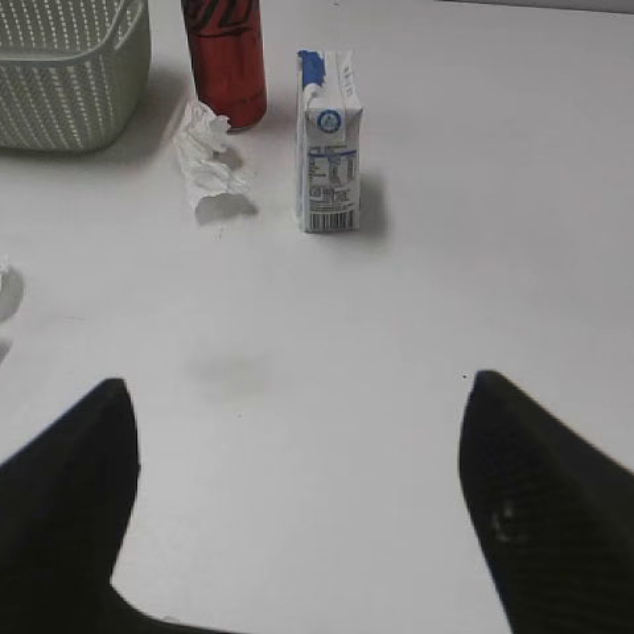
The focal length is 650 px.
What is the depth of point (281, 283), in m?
0.43
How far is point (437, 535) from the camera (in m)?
0.33
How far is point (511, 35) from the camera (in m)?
0.61
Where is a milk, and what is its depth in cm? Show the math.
Location: (328, 144)
Edges: (327, 233), (330, 52)
Apparent size = sqrt((330 - 327)^2 + (233 - 52)^2) = 181 px
True size: about 11.9 cm
Depth = focal length * true size / apparent size = 650 * 11.9 / 181 = 42.7 cm
